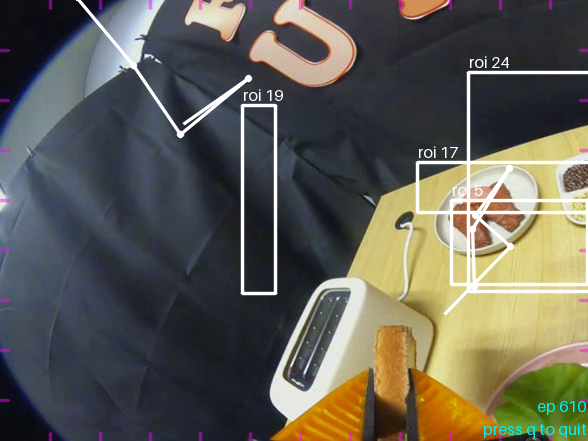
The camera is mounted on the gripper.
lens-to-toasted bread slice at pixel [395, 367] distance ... 11 cm
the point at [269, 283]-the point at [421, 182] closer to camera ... The point at [421, 182]
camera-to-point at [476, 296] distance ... 32 cm
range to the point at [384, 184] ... 102 cm
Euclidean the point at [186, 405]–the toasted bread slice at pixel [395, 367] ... 94 cm
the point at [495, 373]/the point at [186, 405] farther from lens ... The point at [186, 405]
